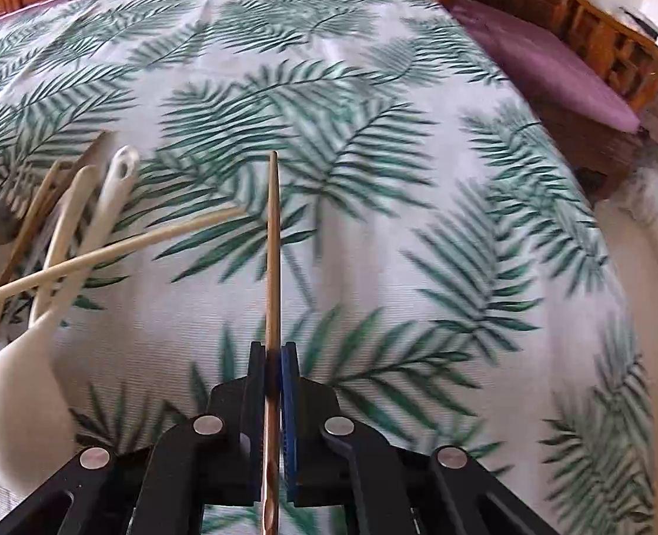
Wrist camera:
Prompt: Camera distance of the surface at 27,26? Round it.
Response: 0.30 meters.

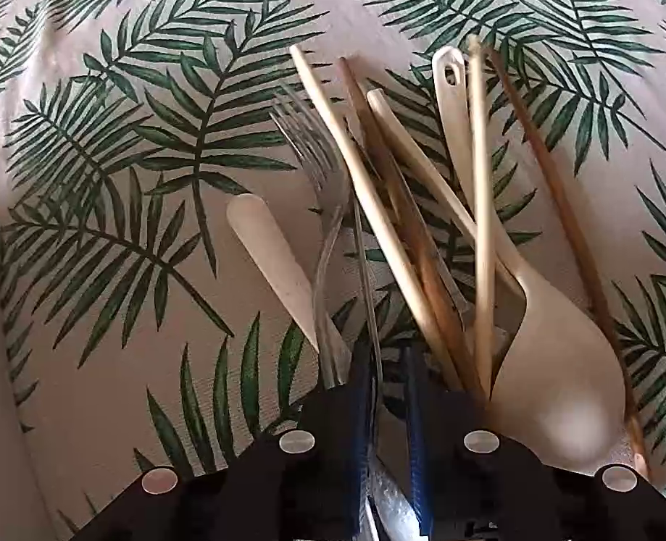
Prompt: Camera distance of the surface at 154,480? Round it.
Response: 0.07 meters.

